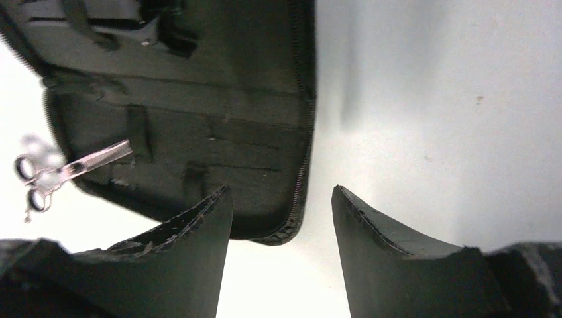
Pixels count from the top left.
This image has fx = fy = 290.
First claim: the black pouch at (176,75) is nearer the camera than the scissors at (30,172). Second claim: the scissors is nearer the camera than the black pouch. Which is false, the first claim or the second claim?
The second claim.
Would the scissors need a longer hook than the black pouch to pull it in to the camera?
Yes.
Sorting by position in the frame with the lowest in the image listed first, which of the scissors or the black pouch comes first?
The scissors.
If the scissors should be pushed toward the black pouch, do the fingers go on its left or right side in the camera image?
Left.
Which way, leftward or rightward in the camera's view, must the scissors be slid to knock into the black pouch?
Rightward.
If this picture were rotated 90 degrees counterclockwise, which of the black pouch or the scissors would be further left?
The black pouch.
